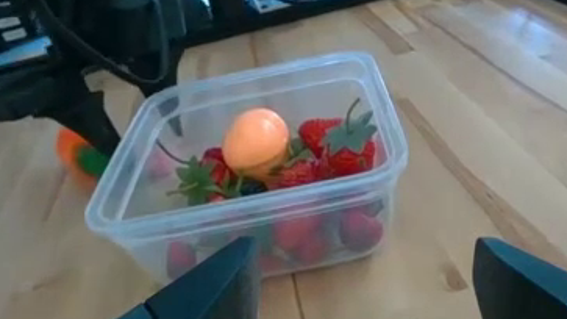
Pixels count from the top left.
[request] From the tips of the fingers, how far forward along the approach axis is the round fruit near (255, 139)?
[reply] The round fruit near (255, 139): 19.0 centimeters.
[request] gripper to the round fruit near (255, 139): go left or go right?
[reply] My answer: left.
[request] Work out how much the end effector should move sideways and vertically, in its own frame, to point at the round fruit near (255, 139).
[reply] Go 5.6 centimeters left and 3.1 centimeters down.
